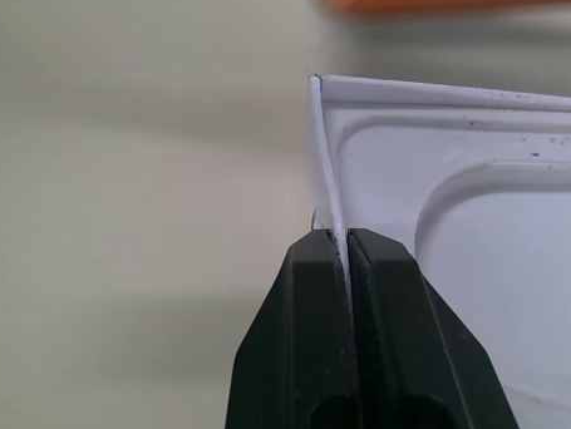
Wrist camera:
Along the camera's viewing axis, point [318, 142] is 110 millimetres out.
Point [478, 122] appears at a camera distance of 121 millimetres.
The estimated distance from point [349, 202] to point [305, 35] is 83 millimetres.
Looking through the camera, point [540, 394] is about 93 millimetres away.
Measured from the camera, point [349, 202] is 108 millimetres away.
